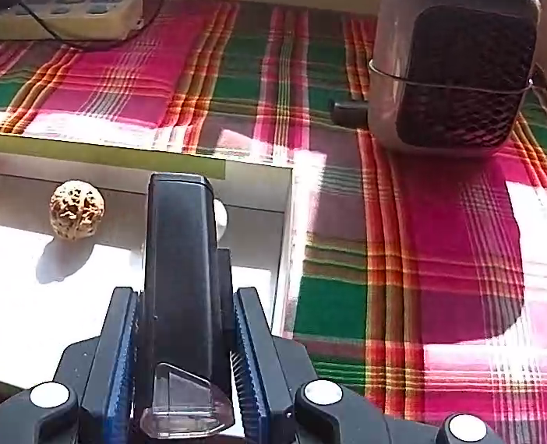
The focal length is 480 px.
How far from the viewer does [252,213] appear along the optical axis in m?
0.278

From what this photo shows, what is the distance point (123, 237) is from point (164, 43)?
0.243 metres

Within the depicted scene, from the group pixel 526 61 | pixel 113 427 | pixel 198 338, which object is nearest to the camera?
pixel 113 427

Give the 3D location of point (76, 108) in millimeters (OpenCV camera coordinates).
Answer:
(-148, -86, 335)

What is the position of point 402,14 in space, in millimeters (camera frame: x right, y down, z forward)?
(83, -122, 264)

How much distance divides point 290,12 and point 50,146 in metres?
0.340

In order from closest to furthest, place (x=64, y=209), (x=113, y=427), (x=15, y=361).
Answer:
(x=113, y=427) < (x=15, y=361) < (x=64, y=209)

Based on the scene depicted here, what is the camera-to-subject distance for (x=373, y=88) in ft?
1.028

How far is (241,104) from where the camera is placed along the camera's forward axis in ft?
1.183

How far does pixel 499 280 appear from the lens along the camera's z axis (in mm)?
266

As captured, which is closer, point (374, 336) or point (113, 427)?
point (113, 427)

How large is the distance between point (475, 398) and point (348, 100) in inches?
9.43

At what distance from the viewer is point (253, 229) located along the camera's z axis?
0.887 ft

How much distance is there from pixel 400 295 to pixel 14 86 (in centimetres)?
34.0

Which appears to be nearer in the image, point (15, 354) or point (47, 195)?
point (15, 354)

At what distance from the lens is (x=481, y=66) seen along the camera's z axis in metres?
0.277

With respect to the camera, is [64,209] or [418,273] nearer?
[64,209]

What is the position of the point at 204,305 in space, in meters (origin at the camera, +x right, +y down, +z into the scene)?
(-0.016, 0.020, 0.109)

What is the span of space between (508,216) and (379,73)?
0.434 feet

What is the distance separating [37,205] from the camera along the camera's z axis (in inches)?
10.38

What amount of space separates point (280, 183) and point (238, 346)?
16.9 centimetres

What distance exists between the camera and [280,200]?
274 millimetres

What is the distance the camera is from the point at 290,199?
254 millimetres
